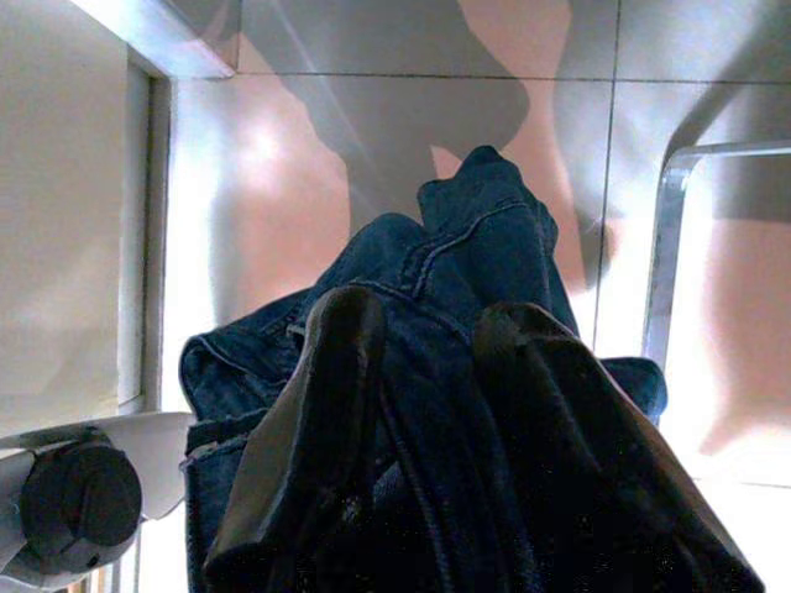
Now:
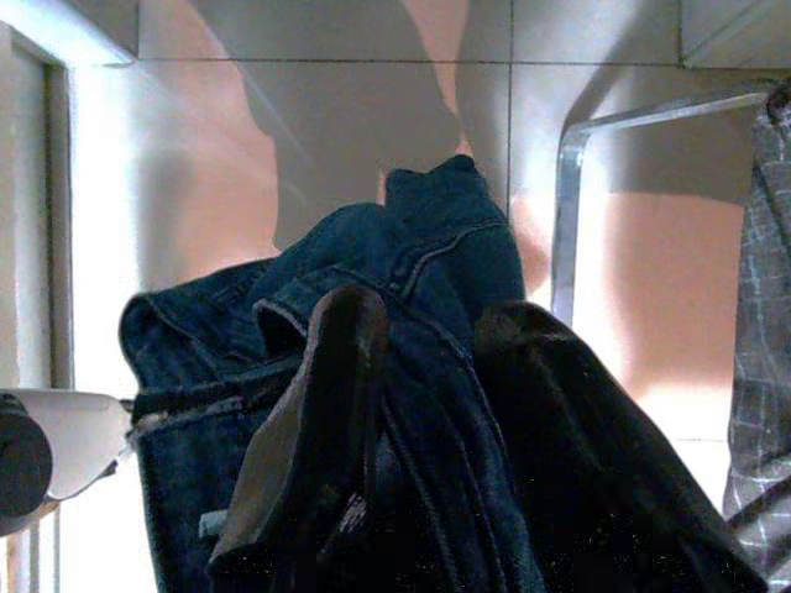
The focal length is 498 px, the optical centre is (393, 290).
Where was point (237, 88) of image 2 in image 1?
[330, 103]
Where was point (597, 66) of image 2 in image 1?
[711, 84]
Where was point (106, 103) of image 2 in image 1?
[203, 116]
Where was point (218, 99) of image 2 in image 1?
[310, 114]
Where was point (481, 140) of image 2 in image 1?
[577, 161]
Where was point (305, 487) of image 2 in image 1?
on the gripper
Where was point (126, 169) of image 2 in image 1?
[218, 181]
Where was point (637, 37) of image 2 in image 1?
[758, 53]
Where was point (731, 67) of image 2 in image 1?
out of view
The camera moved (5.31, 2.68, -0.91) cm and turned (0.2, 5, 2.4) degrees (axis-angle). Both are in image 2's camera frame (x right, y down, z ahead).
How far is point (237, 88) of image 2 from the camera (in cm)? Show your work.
Same point in image 1: (330, 103)
Lens distortion: small
Corrected for the turn = (330, 103) rotated by (-0.2, -5, -2.4) degrees = (277, 106)
Parallax in x = 277 - 237 = 40 px
Pixels from centre = 277 - 393 = -116 px
Depth = (focal length · move right - pixels from centre · move ahead) / parallax = (498 · 5.31 - (-116) · (-0.91)) / 40 = (2644.38 - 105.56) / 40 = 2538.82 / 40 = 63.5 cm
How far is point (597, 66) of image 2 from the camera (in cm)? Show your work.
Same point in image 1: (711, 84)
Lens distortion: small
Corrected for the turn = (711, 84) rotated by (-0.2, -5, -2.4) degrees = (644, 84)
Parallax in x = 644 - 597 = 47 px
Pixels from centre = 644 - 393 = 251 px
Depth = (focal length · move right - pixels from centre · move ahead) / parallax = (498 · 5.31 - 251 · (-0.91)) / 47 = (2644.38 - (-228.41)) / 47 = 2872.79 / 47 = 61.1 cm
